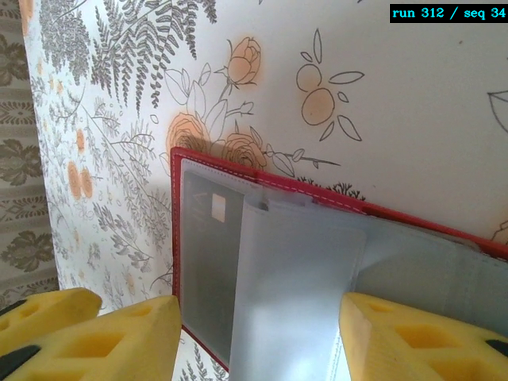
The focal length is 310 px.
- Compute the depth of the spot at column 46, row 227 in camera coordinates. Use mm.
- 498 millimetres
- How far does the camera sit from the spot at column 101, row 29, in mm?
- 210 millimetres
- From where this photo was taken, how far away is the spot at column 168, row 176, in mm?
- 175 millimetres
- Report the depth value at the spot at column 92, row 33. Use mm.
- 222 millimetres
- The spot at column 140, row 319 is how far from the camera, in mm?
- 75 millimetres
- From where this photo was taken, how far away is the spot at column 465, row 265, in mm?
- 74 millimetres
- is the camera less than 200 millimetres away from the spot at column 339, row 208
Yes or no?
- yes
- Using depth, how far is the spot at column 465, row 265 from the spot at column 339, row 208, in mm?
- 37 millimetres
